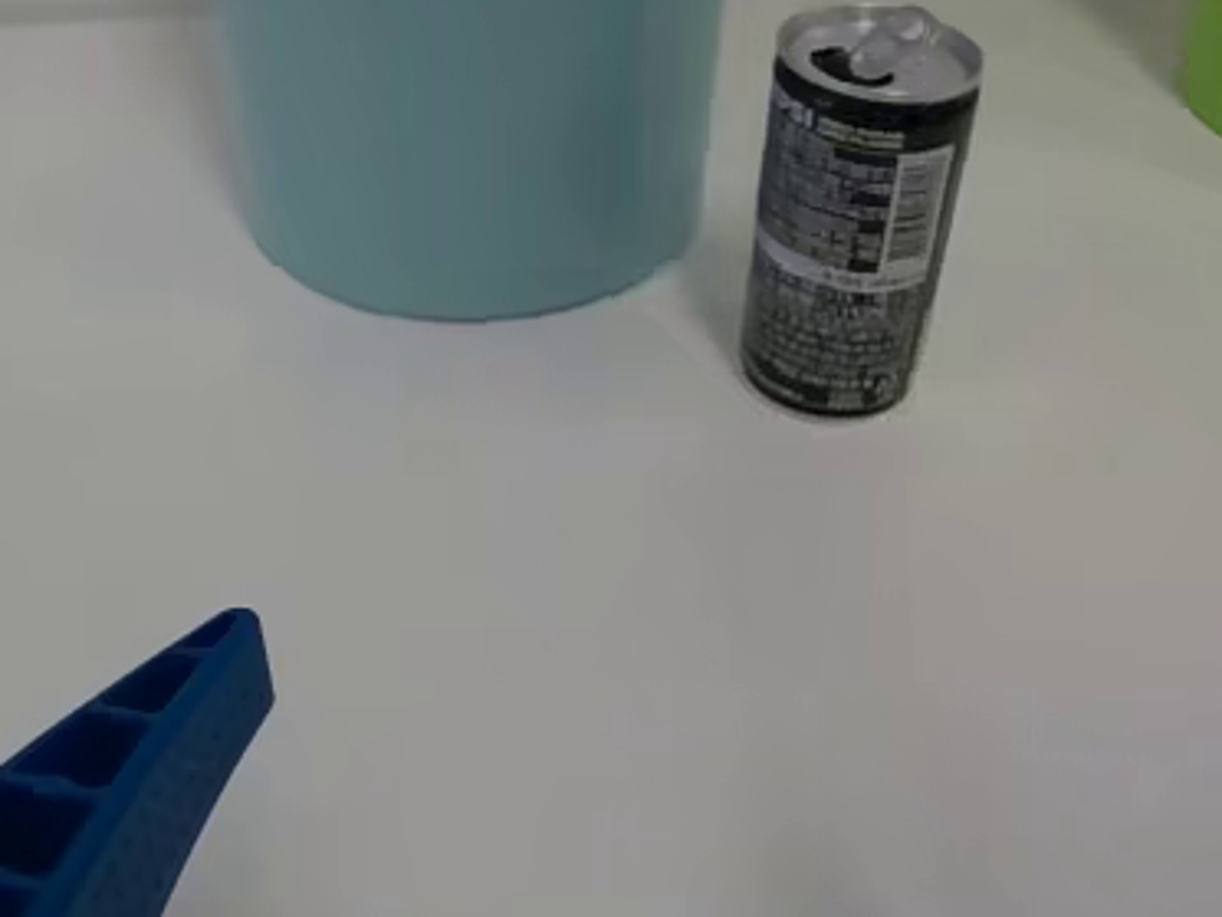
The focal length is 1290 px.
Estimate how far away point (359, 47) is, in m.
0.330
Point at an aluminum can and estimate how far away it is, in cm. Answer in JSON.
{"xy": [862, 211], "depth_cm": 31.9}
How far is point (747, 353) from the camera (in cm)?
36.8
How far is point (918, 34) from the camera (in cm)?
32.7
